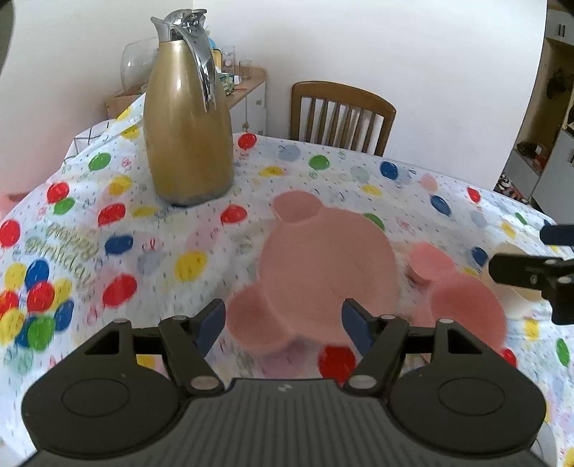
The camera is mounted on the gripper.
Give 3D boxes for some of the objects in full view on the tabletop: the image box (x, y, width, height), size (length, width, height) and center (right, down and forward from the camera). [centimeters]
- pink bowl: [226, 283, 70, 72], [7.1, 4.7, 2.4], [-3.2, 9.1, 25.1] cm
- pink plate: [258, 191, 140, 154], [21.0, 16.0, 2.4], [5.0, 3.3, 31.9] cm

